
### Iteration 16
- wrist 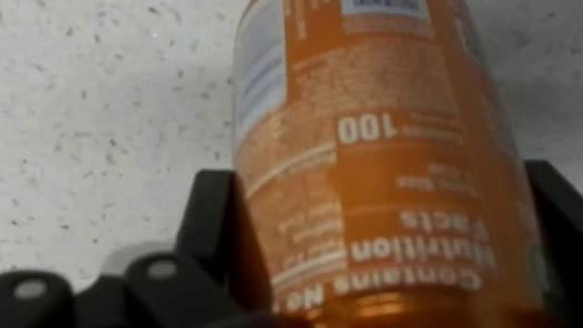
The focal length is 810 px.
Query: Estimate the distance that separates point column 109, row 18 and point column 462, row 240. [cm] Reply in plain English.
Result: Looks like 13.3 cm.
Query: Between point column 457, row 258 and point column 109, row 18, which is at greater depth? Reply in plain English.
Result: Probably point column 109, row 18.

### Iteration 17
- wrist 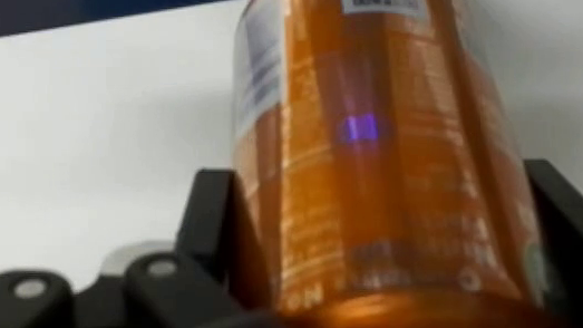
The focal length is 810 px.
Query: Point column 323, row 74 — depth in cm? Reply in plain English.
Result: Point column 323, row 74 sits about 15.3 cm away.
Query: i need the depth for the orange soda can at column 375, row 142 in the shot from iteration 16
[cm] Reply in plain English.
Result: It's about 14.1 cm away.
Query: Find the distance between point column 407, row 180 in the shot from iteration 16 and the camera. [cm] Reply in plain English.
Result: Looks like 13.5 cm.
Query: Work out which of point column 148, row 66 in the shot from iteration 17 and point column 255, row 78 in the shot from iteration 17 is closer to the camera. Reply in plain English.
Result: Point column 255, row 78 in the shot from iteration 17, it seems.
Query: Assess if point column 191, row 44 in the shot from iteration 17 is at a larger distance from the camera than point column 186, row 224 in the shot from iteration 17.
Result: Yes
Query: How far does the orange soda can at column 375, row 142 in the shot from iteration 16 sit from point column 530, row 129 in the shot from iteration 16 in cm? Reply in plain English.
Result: ~12.4 cm
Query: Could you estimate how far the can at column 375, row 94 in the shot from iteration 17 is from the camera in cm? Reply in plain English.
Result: 14.7 cm from the camera.
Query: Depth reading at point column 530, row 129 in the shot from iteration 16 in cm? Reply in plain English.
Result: The depth is 25.0 cm.
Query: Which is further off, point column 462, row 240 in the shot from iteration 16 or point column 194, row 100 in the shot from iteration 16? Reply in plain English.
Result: The farther one is point column 194, row 100 in the shot from iteration 16.
